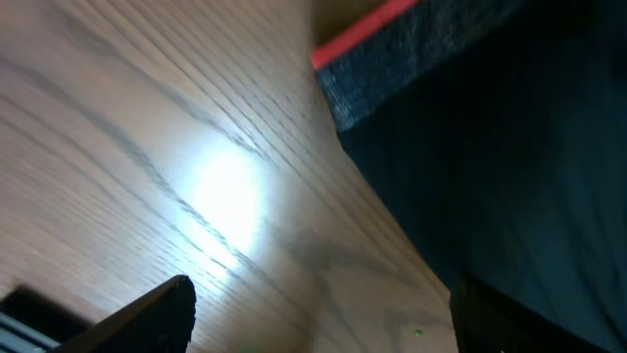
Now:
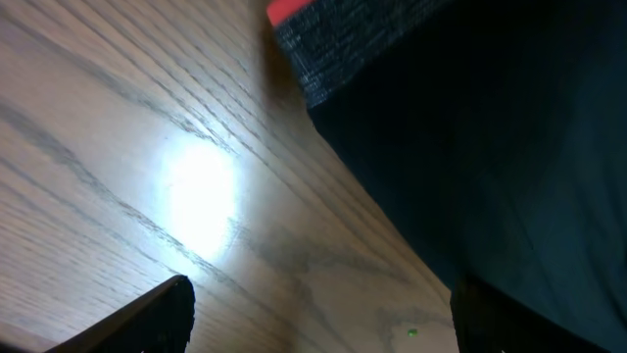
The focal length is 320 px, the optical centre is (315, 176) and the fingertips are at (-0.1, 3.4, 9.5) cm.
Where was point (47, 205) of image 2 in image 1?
[123, 198]
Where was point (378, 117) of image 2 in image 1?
[394, 141]
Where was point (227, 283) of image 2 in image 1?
[259, 275]
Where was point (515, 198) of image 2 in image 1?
[512, 215]
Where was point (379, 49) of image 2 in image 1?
[397, 87]
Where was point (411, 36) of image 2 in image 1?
[423, 78]
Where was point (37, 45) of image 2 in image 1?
[134, 75]
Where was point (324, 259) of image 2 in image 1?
[343, 259]
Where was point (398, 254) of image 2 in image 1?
[407, 259]
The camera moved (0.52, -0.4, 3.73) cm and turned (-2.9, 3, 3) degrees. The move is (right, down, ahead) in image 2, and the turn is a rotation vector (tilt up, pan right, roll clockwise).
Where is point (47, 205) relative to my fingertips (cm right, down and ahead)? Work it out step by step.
Same point in image 1: (123, 198)
Lens distortion: small
Corrected for the turn = (123, 198) rotated by (2.9, -3, -3) degrees = (101, 193)
Parallax in x = 101 - 47 = 54 px
Pixels from centre = 101 - 315 = -214 px
Depth = (focal length * move right - pixels from centre * move ahead) / parallax = (320 * 0.52 - (-214) * 3.73) / 54 = (166.4 - (-798.22)) / 54 = 964.62 / 54 = 17.9 cm
Right of the camera ≈ -15.3 cm
Down from the camera ≈ 1.6 cm
From the fingertips = (right, down, depth) - fingertips = (-15.3, 1.6, 17.9) - (-0.1, 3.4, 9.5) = (-15.2, -1.8, 8.4) cm
Between the fingers? no
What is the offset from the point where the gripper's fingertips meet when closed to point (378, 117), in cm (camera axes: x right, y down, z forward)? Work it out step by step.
Same point in image 1: (394, 141)
Lens distortion: small
Corrected for the turn = (394, 141) rotated by (2.9, -3, -3) degrees = (375, 121)
Parallax in y = 121 - 117 = 4 px, too small to triangulate
Depth by eye ≈ 17.1 cm
Right of the camera = (x - centre x) * depth / focal length = (378 - 315) * 17.1 / 320 = 3.4 cm
Down from the camera = (y - centre y) * depth / focal length = (117 - 176) * 17.1 / 320 = -3.2 cm
From the fingertips = (right, down, depth) - fingertips = (3.4, -3.2, 17.1) - (-0.1, 3.4, 9.5) = (3.5, -6.6, 7.6) cm
Between the fingers? no
